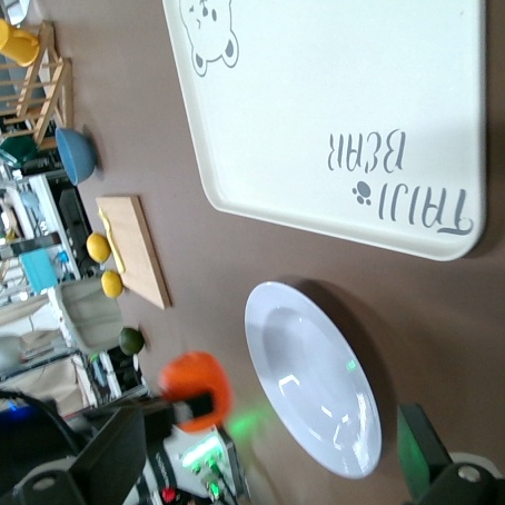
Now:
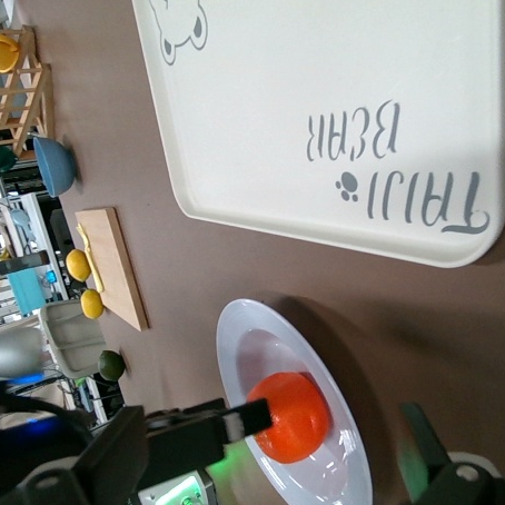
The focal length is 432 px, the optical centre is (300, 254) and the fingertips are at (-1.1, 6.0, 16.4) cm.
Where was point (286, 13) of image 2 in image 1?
[311, 50]
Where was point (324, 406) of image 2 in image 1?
[342, 371]
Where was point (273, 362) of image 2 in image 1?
[297, 335]
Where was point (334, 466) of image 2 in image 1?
[349, 420]
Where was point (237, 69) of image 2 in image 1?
[266, 88]
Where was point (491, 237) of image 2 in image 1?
[474, 238]
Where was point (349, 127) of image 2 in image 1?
[364, 146]
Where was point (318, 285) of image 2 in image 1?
[336, 271]
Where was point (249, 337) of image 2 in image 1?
[276, 314]
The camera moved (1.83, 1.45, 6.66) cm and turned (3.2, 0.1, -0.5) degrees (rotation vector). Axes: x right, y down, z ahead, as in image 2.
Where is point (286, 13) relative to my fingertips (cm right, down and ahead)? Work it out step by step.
Same point in image 1: (311, 50)
Lens distortion: small
Corrected for the turn = (311, 50) rotated by (-3.2, -0.1, 0.5) degrees = (312, 79)
Disparity in y = 79 - 13 = 66 px
Pixels from centre = 79 - 254 = -175 px
Depth = (focal length × move down - pixels from centre × move ahead) / disparity = (432 × 1.45 - (-175) × 6.66) / 66 = (626.4 - (-1165.5)) / 66 = 1791.9 / 66 = 27.2 cm
Right of the camera = (x - centre x) × depth / focal length = (286 - 300) × 27.2 / 432 = -0.9 cm
Down from the camera = (y - centre y) × depth / focal length = (13 - 254) × 27.2 / 432 = -15.2 cm
Offset = (right, down, depth) - fingertips = (-0.9, -15.2, 27.2) - (-1.1, 6.0, 16.4) = (0.2, -21.2, 10.8) cm
Would the fingertips close on that exact spot? no
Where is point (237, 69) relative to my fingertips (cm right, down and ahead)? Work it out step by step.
Same point in image 1: (266, 88)
Lens distortion: small
Corrected for the turn = (266, 88) rotated by (-3.2, -0.1, 0.5) degrees = (267, 115)
Disparity in y = 115 - 69 = 46 px
Pixels from centre = 115 - 254 = -139 px
Depth = (focal length × move down - pixels from centre × move ahead) / disparity = (432 × 1.45 - (-139) × 6.66) / 46 = (626.4 - (-925.74)) / 46 = 1552.14 / 46 = 33.7 cm
Right of the camera = (x - centre x) × depth / focal length = (237 - 300) × 33.7 / 432 = -4.9 cm
Down from the camera = (y - centre y) × depth / focal length = (69 - 254) × 33.7 / 432 = -14.4 cm
Offset = (right, down, depth) - fingertips = (-4.9, -14.4, 33.7) - (-1.1, 6.0, 16.4) = (-3.8, -20.4, 17.3) cm
Would the fingertips close on that exact spot? no
